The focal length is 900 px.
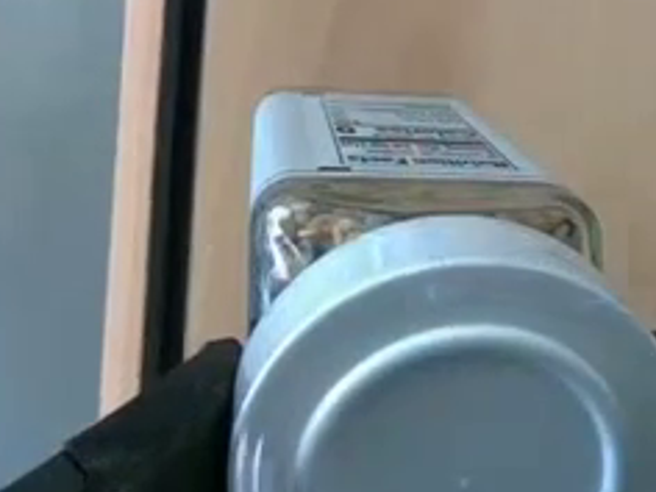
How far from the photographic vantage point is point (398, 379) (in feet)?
0.262

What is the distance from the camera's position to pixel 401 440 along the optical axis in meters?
0.081

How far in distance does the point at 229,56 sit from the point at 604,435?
7.13 inches

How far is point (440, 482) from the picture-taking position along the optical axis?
0.269 feet

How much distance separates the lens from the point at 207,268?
0.813ft

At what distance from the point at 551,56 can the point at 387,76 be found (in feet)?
0.135

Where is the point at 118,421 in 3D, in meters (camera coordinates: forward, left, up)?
(0.080, 0.018, -0.015)

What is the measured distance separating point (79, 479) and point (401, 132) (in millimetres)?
76

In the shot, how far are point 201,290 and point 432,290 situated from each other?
6.89 inches

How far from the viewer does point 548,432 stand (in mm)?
81

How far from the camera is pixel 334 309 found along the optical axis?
7.9 cm

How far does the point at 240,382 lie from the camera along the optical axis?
0.277 feet

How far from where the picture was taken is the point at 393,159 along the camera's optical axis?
0.117m

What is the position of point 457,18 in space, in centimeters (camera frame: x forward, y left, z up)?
(22.2, -3.2, 5.7)

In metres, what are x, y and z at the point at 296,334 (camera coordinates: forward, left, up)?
(0.079, 0.003, -0.008)

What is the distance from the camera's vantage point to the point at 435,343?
0.079 meters

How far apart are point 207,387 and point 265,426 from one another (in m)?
0.012
